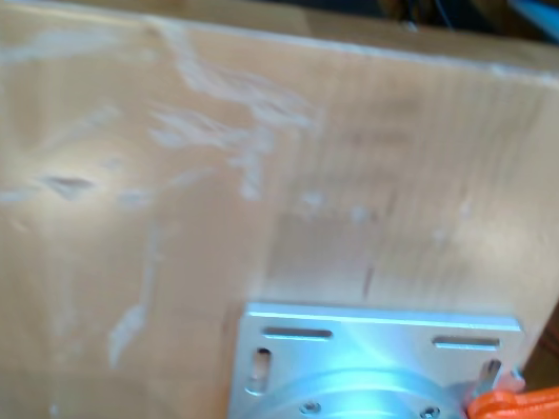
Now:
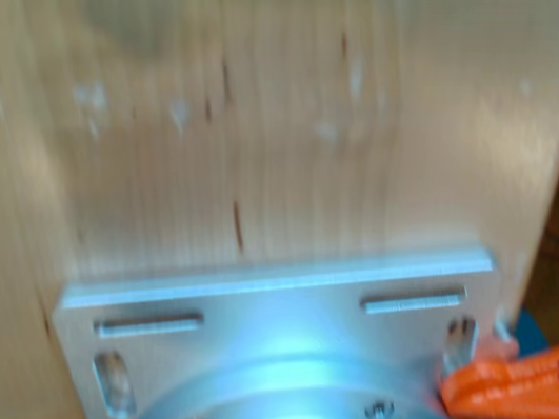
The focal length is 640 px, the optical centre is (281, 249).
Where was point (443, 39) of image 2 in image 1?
[519, 197]
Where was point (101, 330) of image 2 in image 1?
[265, 333]
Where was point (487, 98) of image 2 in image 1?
[537, 231]
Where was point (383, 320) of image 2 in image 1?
[443, 354]
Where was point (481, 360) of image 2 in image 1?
[499, 390]
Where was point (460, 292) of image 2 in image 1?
[496, 343]
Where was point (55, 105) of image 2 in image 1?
[289, 200]
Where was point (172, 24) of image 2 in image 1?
[371, 168]
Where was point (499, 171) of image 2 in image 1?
[534, 273]
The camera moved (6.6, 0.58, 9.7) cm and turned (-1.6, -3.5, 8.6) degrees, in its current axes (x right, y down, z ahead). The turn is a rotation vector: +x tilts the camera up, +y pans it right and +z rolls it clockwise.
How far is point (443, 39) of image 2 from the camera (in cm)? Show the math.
Same point in image 1: (519, 197)
Lens distortion: small
With the camera's turn undone = (519, 197) rotated by (1.6, 3.5, -8.6) degrees = (553, 138)
Parallax in x = 553 − 443 = 110 px
Pixels from centre = 553 − 281 = 272 px
Depth = (focal length × move right − pixels from centre × move ahead) ÷ parallax = (640 × 6.6 − 272 × 9.7) ÷ 110 = (4224 − 2638.4) ÷ 110 = 1585.6 ÷ 110 = 14.4 cm
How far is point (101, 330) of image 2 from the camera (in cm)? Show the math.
Same point in image 1: (265, 333)
Lens distortion: small
With the camera's turn undone = (265, 333) rotated by (1.6, 3.5, -8.6) degrees = (315, 314)
Parallax in x = 315 − 101 = 214 px
Pixels from centre = 315 − 281 = 34 px
Depth = (focal length × move right − pixels from centre × move ahead) ÷ parallax = (640 × 6.6 − 34 × 9.7) ÷ 214 = (4224 − 329.8) ÷ 214 = 3894.2 ÷ 214 = 18.2 cm
